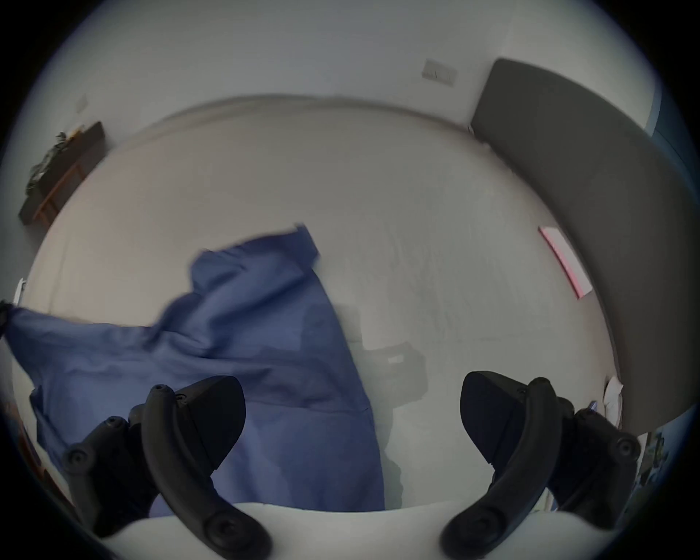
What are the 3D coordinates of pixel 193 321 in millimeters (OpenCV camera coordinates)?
(-155, 40, 165)

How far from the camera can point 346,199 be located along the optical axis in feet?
0.98

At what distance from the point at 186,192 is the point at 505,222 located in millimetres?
630

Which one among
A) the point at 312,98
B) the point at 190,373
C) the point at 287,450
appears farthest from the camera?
the point at 312,98

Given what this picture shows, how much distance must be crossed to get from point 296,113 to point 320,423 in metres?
0.79

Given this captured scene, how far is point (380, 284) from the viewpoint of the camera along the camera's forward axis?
228 millimetres

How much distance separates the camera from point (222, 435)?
0.225 feet

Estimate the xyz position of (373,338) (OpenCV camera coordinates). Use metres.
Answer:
(0.023, 0.056, 0.195)

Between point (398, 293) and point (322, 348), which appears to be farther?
point (398, 293)

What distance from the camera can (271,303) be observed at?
188 millimetres

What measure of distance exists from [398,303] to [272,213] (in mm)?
204

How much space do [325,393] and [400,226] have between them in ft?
0.76

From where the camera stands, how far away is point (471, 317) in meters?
0.22

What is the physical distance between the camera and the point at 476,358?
19.5 centimetres

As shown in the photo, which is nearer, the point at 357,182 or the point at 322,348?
the point at 322,348

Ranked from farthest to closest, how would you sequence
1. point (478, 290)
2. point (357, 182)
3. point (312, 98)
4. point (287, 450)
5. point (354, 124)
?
point (312, 98) > point (354, 124) > point (357, 182) > point (478, 290) > point (287, 450)

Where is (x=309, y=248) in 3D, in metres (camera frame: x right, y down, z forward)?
(-0.044, -0.036, 0.226)

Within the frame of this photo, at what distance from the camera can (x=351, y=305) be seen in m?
0.21

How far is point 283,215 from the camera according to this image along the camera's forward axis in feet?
0.87

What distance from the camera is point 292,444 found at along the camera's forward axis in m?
0.13

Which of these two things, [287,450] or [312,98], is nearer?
[287,450]

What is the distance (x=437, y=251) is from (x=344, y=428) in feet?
0.79

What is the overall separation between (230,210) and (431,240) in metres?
0.29
